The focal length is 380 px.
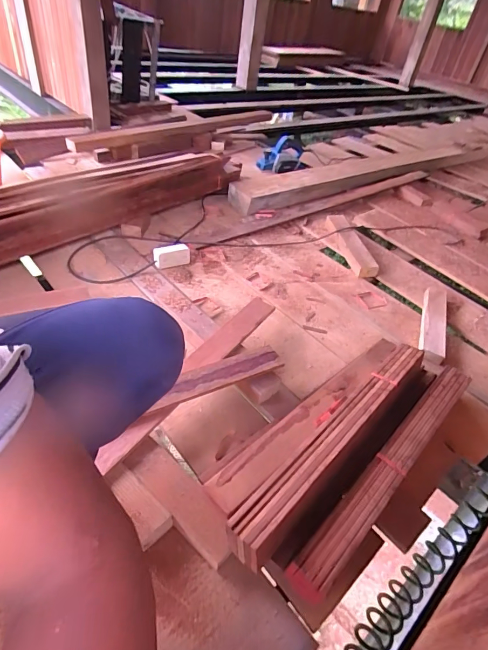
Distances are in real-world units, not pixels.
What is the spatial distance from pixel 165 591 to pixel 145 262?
34.51 inches

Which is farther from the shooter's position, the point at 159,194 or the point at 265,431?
the point at 159,194

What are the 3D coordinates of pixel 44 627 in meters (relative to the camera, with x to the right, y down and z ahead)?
(-0.100, 0.151, 0.190)

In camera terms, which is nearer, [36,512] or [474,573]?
[36,512]

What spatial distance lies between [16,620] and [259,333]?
86.9 centimetres

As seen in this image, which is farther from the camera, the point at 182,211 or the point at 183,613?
the point at 182,211

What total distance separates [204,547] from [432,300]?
98.3 centimetres

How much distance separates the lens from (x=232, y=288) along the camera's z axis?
1.19 m

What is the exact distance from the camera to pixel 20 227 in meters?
1.02

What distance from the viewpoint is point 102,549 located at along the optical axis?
0.701ft

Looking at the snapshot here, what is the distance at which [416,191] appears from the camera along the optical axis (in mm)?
1884

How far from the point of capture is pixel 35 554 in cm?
19.4

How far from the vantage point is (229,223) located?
1.47 meters

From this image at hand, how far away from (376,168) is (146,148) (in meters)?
1.13

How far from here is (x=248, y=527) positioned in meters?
0.56

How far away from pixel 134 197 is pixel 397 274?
0.94 meters

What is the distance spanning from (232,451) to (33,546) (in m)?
0.58

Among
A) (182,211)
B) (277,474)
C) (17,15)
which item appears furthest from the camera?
(17,15)

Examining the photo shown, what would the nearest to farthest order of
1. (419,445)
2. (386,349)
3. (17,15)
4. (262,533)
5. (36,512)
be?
(36,512) < (262,533) < (419,445) < (386,349) < (17,15)

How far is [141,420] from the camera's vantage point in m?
0.72

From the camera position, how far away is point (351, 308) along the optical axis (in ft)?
3.87

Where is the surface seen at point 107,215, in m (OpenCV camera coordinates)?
(-0.431, -0.348, 1.211)

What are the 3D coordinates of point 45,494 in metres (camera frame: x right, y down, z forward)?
(-0.104, 0.089, 0.200)
